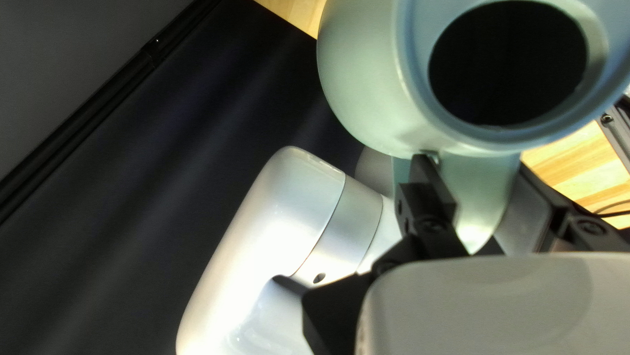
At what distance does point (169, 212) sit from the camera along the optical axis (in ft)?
1.805

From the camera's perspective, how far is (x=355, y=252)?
0.263 metres

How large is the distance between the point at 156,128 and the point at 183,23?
22.0cm

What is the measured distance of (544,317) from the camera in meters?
0.064

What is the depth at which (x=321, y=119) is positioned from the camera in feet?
2.307

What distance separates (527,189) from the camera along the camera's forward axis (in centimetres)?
12.1

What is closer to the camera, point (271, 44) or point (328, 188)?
point (328, 188)

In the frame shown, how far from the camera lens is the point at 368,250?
0.865ft

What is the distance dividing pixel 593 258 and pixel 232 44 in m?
0.727

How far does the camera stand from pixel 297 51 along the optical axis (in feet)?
2.449

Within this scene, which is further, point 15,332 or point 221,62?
point 221,62

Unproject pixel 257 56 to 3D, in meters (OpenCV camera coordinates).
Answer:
(-0.118, -0.259, 0.709)

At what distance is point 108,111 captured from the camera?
568 millimetres

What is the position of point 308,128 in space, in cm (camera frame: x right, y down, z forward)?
(-1.5, -11.1, 68.6)

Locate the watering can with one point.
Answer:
(367,85)

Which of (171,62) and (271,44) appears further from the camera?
(271,44)

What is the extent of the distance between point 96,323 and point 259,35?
58.5 centimetres

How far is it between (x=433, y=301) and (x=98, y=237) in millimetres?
553
